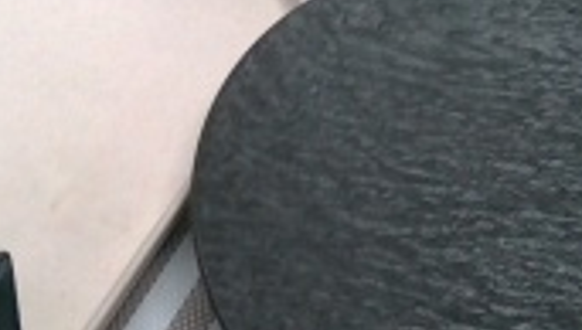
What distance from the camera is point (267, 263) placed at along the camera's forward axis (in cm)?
20.7

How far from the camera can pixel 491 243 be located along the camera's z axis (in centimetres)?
21.3

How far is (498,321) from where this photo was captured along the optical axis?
0.649 ft

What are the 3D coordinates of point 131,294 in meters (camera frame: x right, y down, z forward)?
(-0.049, 0.040, 0.227)

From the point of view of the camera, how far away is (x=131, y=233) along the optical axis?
237 mm

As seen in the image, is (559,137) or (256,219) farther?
(559,137)

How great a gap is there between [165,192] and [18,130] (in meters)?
0.060

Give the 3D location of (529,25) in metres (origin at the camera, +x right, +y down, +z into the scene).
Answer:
(0.085, -0.049, 0.264)

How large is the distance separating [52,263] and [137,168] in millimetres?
43

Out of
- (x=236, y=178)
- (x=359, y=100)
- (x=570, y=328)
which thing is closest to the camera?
(x=570, y=328)

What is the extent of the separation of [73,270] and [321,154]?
85mm

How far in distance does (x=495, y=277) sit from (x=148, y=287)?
10.4 centimetres

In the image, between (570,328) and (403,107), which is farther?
(403,107)

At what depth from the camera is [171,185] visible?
0.248 meters

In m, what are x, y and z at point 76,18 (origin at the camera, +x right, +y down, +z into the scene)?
(-0.083, -0.056, 0.295)

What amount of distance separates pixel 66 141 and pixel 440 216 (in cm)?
13.1

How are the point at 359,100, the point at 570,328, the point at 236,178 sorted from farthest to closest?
the point at 359,100 → the point at 236,178 → the point at 570,328

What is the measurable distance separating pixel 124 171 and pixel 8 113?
0.051 meters

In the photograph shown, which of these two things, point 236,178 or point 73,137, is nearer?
point 236,178

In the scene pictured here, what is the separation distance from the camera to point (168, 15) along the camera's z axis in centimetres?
29.7

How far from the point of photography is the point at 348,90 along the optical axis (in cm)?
24.7

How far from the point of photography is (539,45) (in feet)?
0.850

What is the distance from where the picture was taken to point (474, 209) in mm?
221
